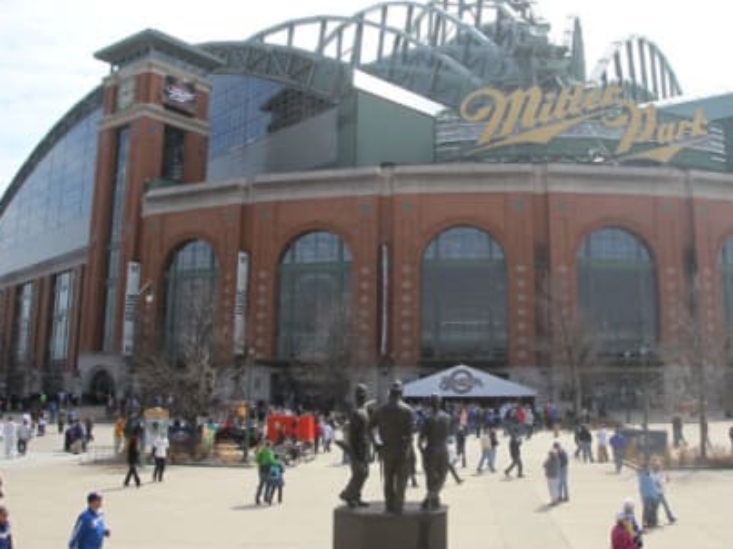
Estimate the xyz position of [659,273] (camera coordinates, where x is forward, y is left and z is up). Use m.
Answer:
(52.04, -20.94, 0.07)

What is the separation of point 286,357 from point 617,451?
1374 inches

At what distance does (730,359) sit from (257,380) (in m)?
32.5

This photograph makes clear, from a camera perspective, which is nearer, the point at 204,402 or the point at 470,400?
the point at 204,402

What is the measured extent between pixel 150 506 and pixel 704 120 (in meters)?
53.9

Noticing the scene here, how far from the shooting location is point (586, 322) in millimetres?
49552

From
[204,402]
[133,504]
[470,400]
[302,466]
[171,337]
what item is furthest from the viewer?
[171,337]

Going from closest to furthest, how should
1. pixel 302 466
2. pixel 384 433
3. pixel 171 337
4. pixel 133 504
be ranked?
pixel 384 433 < pixel 133 504 < pixel 302 466 < pixel 171 337

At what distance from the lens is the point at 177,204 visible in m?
61.7

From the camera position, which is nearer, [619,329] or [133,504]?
[133,504]

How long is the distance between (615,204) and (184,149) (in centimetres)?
3891

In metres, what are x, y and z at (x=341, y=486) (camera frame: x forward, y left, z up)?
(20.88, 0.68, -5.84)

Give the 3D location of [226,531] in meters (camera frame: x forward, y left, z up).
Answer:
(14.63, 2.65, -4.91)

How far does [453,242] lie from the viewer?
53543 millimetres

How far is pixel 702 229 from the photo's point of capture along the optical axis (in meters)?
52.6

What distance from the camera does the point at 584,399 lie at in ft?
160

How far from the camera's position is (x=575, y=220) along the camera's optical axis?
52.3 m

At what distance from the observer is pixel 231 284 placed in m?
56.9

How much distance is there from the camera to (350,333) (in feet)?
165

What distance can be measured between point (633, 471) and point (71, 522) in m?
15.8

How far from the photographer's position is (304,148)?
7161cm

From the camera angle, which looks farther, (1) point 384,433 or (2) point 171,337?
(2) point 171,337

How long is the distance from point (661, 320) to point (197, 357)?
32160mm
